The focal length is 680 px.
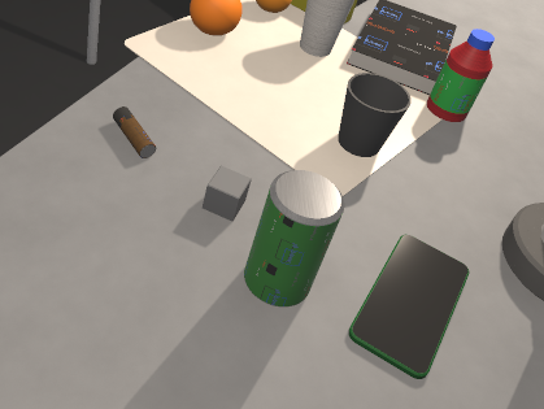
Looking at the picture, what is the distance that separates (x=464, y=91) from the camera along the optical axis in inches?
35.32

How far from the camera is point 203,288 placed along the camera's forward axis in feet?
2.12

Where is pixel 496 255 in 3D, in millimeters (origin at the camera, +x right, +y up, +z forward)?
(244, -54, 771)

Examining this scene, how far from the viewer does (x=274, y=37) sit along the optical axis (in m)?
0.99

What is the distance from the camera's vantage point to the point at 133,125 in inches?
29.62

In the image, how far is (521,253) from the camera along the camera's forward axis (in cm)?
73.8

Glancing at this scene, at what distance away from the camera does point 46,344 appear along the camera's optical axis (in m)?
0.57

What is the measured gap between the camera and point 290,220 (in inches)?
22.42

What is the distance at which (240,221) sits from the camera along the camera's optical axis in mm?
717

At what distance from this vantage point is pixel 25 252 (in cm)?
62.6
